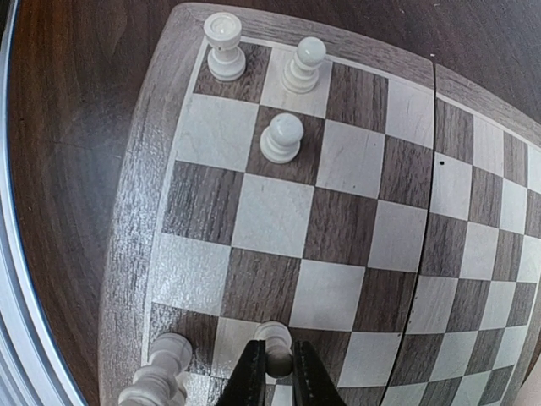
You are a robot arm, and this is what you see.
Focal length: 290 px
<question>Judge whether the board @ x=338, y=227 lies more than 19 cm away from the camera. Answer yes or no.</question>
<answer>no</answer>
<question>i need the depth for the spot at pixel x=36, y=232</question>
<answer>I'd say 12.6 cm.</answer>
<question>Tell me if the spot at pixel x=193, y=304 is nearer to the camera than 5 cm. Answer yes or no.</question>
<answer>no</answer>
<question>Is the separation between the spot at pixel x=191, y=370 and the camera under 20 cm? Answer yes or no.</question>
<answer>yes</answer>
<question>What's the range from the camera to the spot at pixel x=352, y=368?</question>
<answer>That's 11.7 cm.</answer>
<question>If I drew a straight line from the spot at pixel x=289, y=197 to the board @ x=338, y=227, how long would it be?</question>
<answer>Best guess: 2.5 cm.</answer>
<question>How much distance separates the camera from the spot at pixel x=133, y=118?</question>
<answer>I'd say 11.3 cm.</answer>
